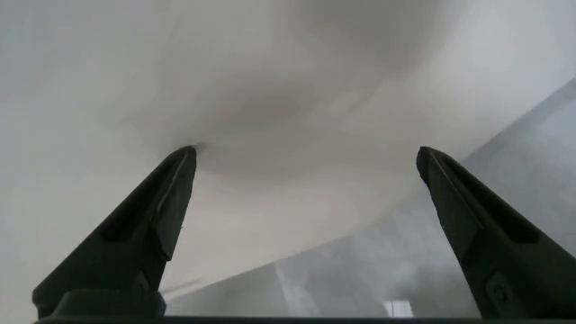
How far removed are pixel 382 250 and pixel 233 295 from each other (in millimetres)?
412

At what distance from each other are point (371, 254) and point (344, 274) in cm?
11.1

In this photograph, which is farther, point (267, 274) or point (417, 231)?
point (267, 274)

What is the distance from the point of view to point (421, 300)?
0.64m

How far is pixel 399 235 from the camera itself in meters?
0.66

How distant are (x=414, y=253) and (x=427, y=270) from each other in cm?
4.2

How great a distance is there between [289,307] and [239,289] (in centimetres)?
20.9

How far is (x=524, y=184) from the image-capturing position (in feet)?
1.63

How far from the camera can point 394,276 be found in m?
0.68

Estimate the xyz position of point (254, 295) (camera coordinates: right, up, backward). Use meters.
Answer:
(-0.090, -0.380, -0.833)

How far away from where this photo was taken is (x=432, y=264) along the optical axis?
617 millimetres

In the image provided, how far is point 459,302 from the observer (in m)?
0.58

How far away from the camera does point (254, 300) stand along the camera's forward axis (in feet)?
2.72

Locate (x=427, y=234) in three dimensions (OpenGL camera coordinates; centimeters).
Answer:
(30.0, -15.3, -61.7)

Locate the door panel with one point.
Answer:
[269, 107]

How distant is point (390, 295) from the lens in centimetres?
69.1
